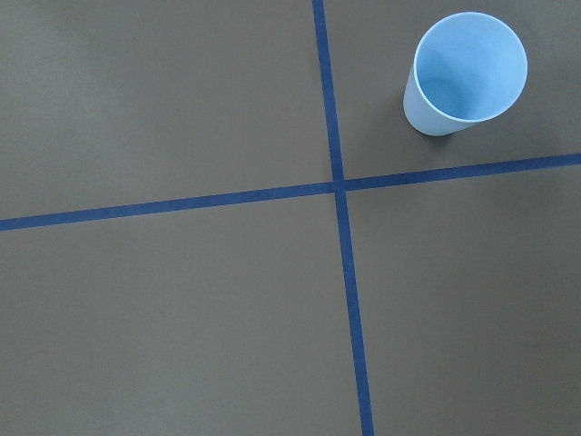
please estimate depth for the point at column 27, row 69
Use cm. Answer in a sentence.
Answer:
The point at column 27, row 69 lies at roughly 39.7 centimetres from the camera.
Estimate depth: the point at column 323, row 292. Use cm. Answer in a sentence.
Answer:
From where the picture was taken, the point at column 323, row 292 is about 37.0 centimetres away.
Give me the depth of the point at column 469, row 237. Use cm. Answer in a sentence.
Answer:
The camera depth at the point at column 469, row 237 is 36.6 centimetres.
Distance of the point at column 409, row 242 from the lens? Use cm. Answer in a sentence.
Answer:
The point at column 409, row 242 appears at a camera distance of 36.8 centimetres.
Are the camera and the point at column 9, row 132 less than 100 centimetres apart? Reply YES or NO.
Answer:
YES
